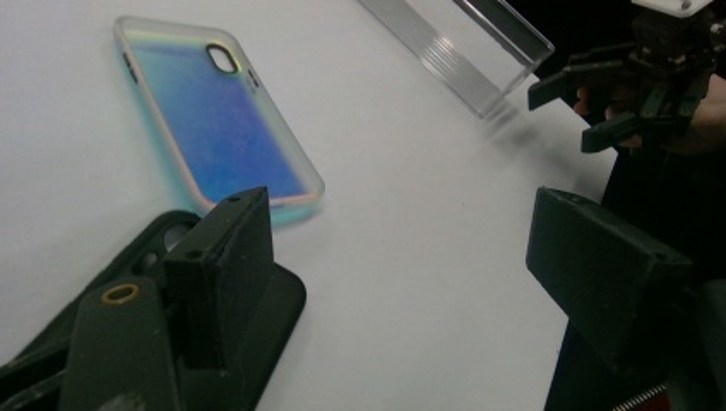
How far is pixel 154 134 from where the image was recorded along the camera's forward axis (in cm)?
19.7

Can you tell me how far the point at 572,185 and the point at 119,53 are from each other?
16.58 inches

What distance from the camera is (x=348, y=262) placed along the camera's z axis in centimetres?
21.0

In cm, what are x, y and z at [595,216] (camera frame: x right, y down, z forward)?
(5.1, 0.2, 8.1)

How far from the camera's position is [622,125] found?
0.952 feet

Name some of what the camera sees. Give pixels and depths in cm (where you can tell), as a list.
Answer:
- black phone case (283, 309): 16.5 cm
- clear plastic tray (463, 41)
- blue iridescent phone case (213, 120): 22.0 cm

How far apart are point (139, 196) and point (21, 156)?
0.158 ft

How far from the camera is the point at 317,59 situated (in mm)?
306

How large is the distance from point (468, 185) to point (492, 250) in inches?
2.37

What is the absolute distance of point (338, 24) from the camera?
1.159ft

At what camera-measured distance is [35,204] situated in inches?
5.99

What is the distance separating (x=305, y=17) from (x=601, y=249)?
327 millimetres

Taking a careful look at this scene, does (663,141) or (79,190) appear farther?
(663,141)

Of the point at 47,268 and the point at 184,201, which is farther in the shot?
the point at 184,201

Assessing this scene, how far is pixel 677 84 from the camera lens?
0.30 meters

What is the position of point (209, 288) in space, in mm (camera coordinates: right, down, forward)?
(-28, 15, 67)

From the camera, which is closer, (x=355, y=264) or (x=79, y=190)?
(x=79, y=190)

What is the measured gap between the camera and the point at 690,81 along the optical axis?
299 millimetres
